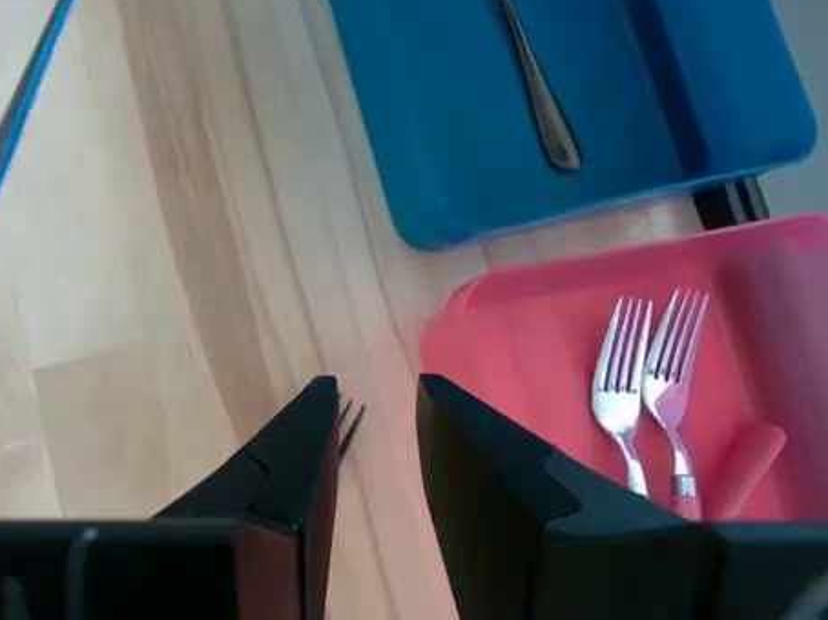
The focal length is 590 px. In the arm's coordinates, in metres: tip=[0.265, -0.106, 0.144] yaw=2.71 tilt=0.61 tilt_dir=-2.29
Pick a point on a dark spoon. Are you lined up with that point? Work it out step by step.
Dark spoon: at (533, 90)
Where the gripper would land if lowered straight down: (284, 415)
Offset right in the picture ≈ 0.124 m
Offset up in the picture ≈ 0.165 m
Picture right, in the arm's axes = (cos(yaw), sin(yaw)) = (cos(2.71), sin(2.71)) = (-0.908, 0.418)
Picture up, in the arm's axes = (-sin(yaw), cos(yaw)) = (-0.418, -0.908)
Move = offset right × picture right + offset up × picture up = 0.124 × (-0.908, 0.418) + 0.165 × (-0.418, -0.908) = (-0.182, -0.098) m
Goal = tip + move = (0.265, -0.106) + (-0.182, -0.098) = (0.083, -0.204) m
Length of the move = √((-0.182)² + (-0.098)²) = 0.207 m
Lined up (within 0.02 m)? 0.207 ≥ 0.02, so no
